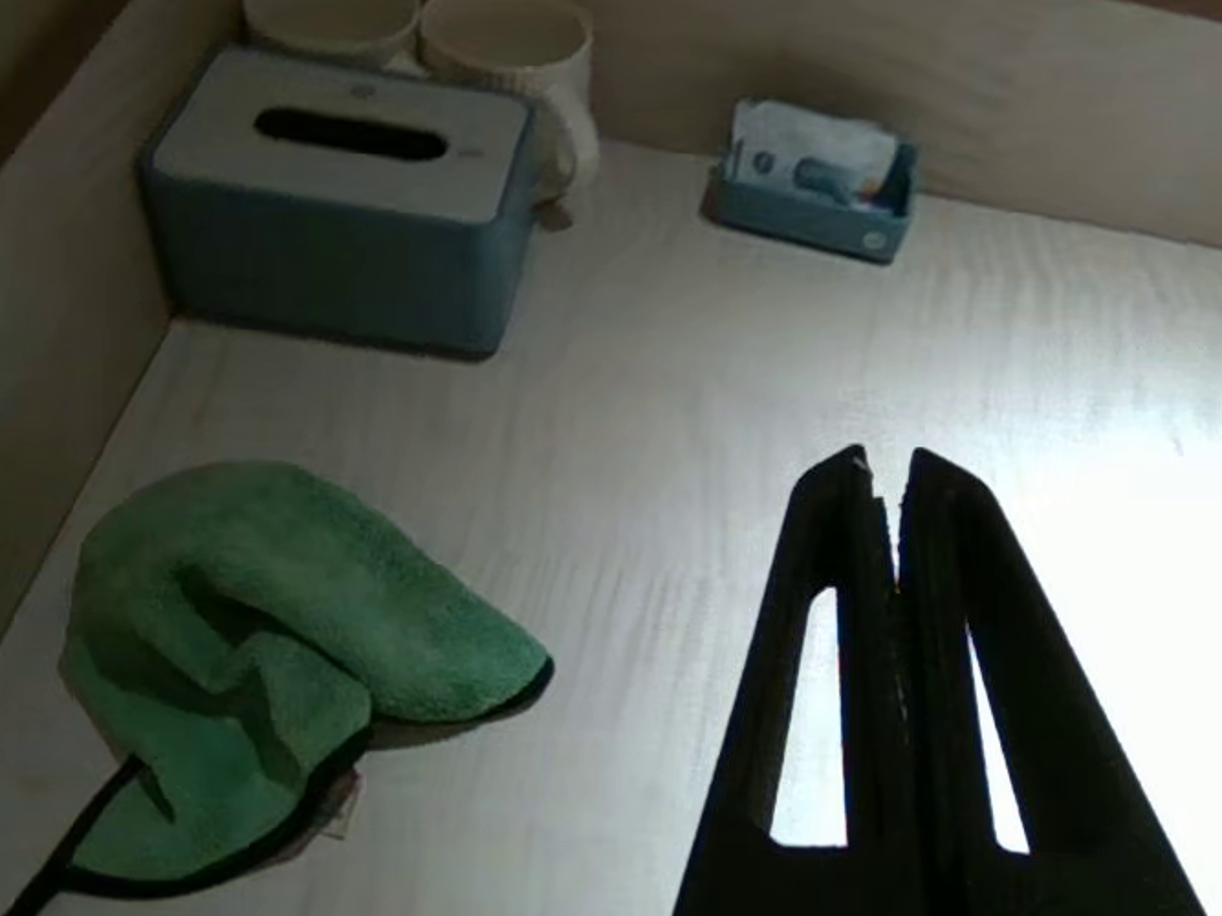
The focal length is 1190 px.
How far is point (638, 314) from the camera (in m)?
0.655
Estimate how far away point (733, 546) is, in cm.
56.8
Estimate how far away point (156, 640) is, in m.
0.433
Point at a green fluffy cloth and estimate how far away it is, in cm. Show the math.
Position in the image: (275, 627)
Edge pixels: (106, 517), (297, 835)
Size in the image = sqrt((297 - 106)**2 + (835 - 517)**2) = 371 px
True size ~ 14.3 cm
Distance from the camera = focal length * true size / size in the image = 1190 * 14.3 / 371 = 45.9 cm
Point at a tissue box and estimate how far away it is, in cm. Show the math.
Position in the image: (332, 174)
Edge pixels: (312, 331), (357, 69)
Size in the image = sqrt((357 - 312)**2 + (331 - 69)**2) = 266 px
True size ~ 13.2 cm
Distance from the camera = focal length * true size / size in the image = 1190 * 13.2 / 266 = 59.1 cm
